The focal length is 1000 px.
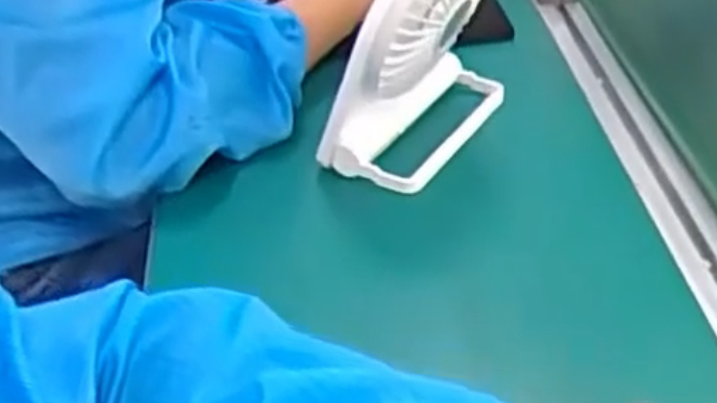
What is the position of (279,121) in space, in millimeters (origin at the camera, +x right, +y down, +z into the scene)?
(-52, -54, 687)

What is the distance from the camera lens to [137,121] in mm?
626

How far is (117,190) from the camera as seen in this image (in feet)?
2.066

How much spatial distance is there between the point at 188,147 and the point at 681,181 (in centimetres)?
31.1

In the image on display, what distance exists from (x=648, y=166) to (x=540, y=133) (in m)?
0.085

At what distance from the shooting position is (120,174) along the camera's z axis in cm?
62.8

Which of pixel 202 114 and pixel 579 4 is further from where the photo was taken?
pixel 579 4

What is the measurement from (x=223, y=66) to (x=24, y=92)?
0.131 metres

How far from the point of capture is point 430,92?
28.17 inches

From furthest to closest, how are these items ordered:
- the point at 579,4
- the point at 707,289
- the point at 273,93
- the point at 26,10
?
the point at 579,4
the point at 273,93
the point at 26,10
the point at 707,289

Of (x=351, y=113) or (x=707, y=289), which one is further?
(x=351, y=113)

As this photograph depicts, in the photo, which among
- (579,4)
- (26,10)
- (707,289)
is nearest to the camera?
(707,289)

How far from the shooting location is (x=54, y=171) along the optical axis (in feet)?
2.075

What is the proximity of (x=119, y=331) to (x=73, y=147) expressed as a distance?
26.0 cm

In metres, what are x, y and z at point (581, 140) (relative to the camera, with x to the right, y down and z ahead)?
(0.155, -0.043, 0.685)

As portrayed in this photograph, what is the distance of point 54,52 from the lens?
0.599m

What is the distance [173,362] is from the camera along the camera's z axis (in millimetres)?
381

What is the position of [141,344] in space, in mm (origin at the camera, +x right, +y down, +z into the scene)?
(-79, 53, 385)

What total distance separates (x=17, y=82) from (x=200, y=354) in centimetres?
29.0

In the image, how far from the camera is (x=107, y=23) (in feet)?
2.019

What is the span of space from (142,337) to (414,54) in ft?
0.959

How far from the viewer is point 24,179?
819 millimetres
